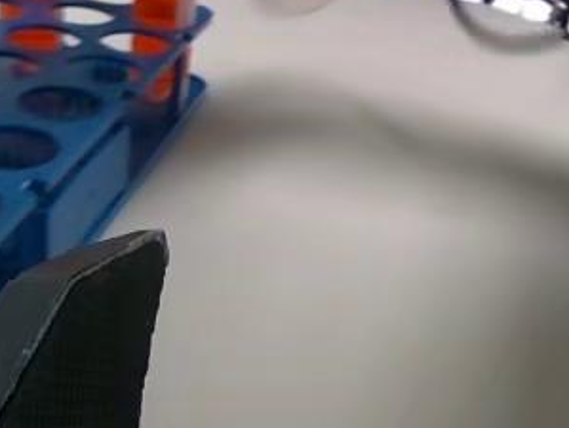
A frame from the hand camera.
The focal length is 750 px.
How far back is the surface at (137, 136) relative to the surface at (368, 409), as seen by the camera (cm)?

approximately 9.8 cm

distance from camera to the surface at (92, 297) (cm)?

approximately 7.9 cm

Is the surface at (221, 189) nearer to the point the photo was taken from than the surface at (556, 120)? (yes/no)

yes

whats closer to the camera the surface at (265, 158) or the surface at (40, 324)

the surface at (40, 324)

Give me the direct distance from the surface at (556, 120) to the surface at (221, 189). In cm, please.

approximately 24.2 cm

